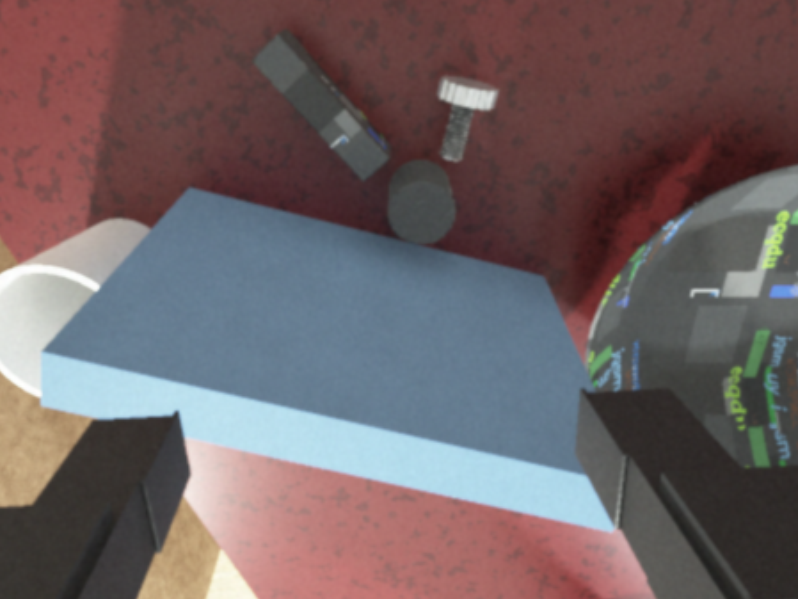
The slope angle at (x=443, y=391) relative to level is 90 degrees.
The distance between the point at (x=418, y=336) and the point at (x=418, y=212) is 7.1 cm.
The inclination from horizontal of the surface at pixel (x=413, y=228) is 0 degrees.
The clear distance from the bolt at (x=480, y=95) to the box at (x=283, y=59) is 2.5 cm.
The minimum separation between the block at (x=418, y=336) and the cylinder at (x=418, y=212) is 1.6 cm.
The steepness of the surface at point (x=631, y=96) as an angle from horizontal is 0 degrees.
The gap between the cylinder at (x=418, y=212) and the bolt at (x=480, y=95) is 0.8 cm.
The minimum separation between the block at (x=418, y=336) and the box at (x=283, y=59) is 3.7 cm.
